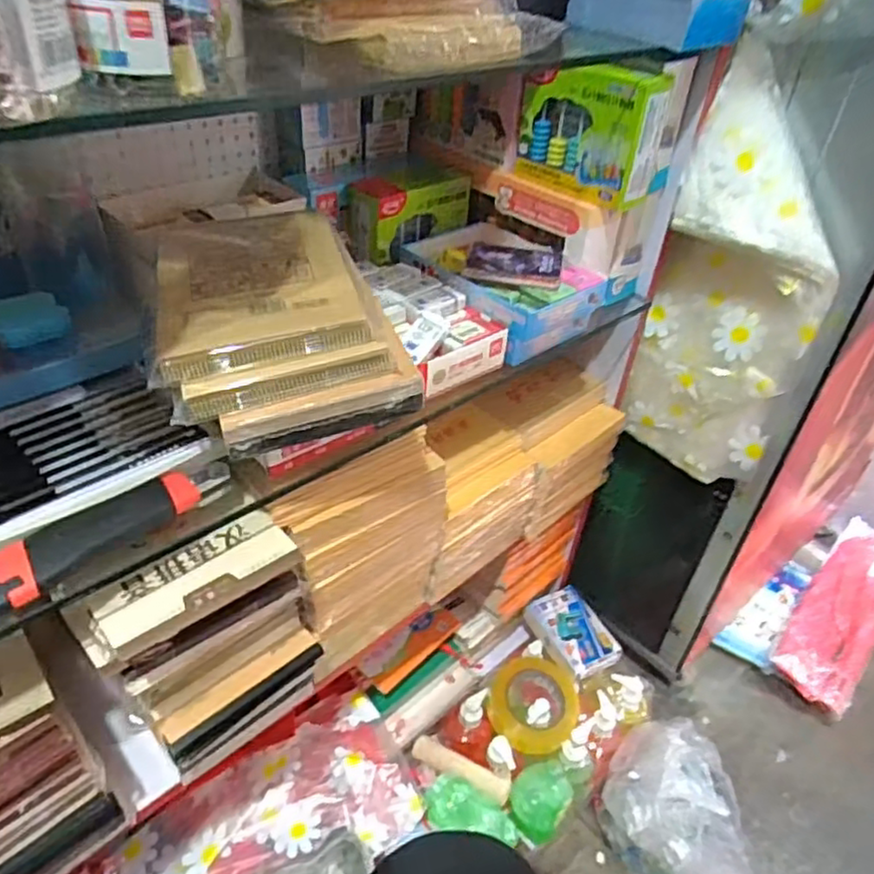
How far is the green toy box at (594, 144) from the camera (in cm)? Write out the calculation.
Edges: (517, 136), (662, 135)
Actual size ~ 13.1 cm
Size in the image = sqrt((662 - 517)**2 + (136 - 135)**2) = 145 px
Focal length ~ 690 px
Distance from the camera = focal length * actual size / size in the image = 690 * 13.1 / 145 = 62.3 cm
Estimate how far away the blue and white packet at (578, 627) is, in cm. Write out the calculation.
Edges: (542, 596), (602, 671)
Actual size ~ 13.7 cm
Size in the image = sqrt((602 - 542)**2 + (671 - 596)**2) = 96 px
Distance from the camera = focal length * actual size / size in the image = 690 * 13.7 / 96 = 98.5 cm
